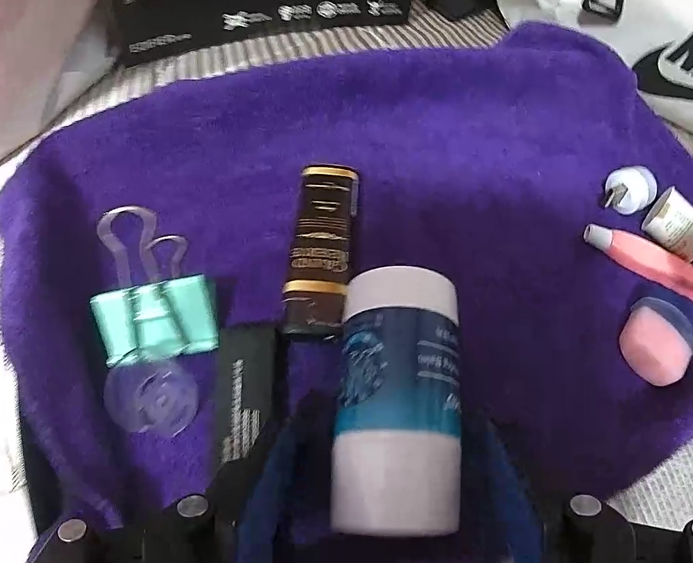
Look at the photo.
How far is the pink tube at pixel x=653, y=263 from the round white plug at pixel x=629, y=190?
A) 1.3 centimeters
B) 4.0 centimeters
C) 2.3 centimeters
B) 4.0 centimeters

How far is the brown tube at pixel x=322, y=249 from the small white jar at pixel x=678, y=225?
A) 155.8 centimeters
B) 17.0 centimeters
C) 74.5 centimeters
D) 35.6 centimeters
B) 17.0 centimeters

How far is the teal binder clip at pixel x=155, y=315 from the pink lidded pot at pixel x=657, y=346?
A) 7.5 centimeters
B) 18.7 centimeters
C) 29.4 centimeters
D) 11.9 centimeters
B) 18.7 centimeters

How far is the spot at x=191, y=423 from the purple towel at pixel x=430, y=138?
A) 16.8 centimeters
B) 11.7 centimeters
A) 16.8 centimeters

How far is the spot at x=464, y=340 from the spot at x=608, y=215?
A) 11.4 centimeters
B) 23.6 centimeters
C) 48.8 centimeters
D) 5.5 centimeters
A) 11.4 centimeters

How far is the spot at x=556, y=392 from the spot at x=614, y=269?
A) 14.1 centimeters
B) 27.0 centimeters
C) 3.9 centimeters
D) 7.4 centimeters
D) 7.4 centimeters

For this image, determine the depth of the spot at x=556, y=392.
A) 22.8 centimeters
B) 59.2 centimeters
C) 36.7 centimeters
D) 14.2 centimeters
D) 14.2 centimeters

